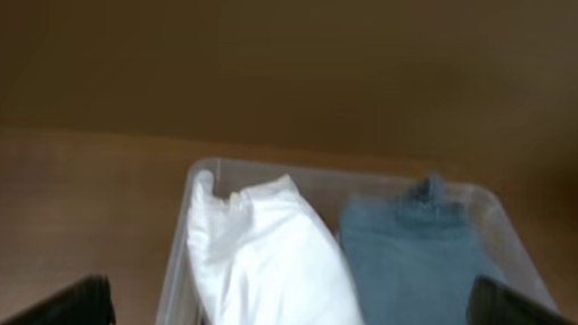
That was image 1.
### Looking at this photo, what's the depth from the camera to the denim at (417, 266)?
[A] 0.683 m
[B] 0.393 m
[B] 0.393 m

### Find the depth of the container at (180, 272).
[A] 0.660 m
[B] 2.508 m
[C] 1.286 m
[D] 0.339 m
[D] 0.339 m

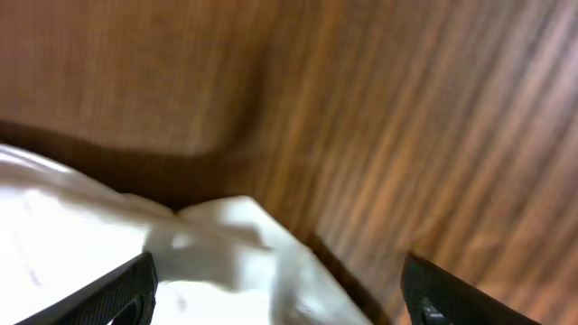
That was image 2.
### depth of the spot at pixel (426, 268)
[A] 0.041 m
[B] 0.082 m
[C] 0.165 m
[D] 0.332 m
[B] 0.082 m

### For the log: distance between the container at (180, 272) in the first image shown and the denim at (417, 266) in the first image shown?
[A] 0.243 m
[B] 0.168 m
[A] 0.243 m

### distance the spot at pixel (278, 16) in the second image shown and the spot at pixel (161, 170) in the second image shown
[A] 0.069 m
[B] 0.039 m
[A] 0.069 m

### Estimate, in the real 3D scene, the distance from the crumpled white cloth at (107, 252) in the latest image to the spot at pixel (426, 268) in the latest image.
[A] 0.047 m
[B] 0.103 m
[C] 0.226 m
[B] 0.103 m

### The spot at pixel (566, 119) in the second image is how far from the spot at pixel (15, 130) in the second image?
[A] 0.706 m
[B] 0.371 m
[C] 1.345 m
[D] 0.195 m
[D] 0.195 m

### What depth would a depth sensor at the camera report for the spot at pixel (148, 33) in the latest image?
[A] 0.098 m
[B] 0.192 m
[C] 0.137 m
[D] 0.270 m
[A] 0.098 m

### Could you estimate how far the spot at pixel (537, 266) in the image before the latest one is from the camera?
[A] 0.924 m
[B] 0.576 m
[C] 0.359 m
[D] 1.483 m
[B] 0.576 m

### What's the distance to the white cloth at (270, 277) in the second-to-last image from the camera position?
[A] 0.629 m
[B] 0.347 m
[B] 0.347 m

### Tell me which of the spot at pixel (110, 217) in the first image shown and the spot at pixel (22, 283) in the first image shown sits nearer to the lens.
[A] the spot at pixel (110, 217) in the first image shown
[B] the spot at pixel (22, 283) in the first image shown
[B] the spot at pixel (22, 283) in the first image shown

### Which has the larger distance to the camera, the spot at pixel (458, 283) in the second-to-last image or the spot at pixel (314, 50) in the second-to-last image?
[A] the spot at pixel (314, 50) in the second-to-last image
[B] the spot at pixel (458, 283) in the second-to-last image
[A] the spot at pixel (314, 50) in the second-to-last image

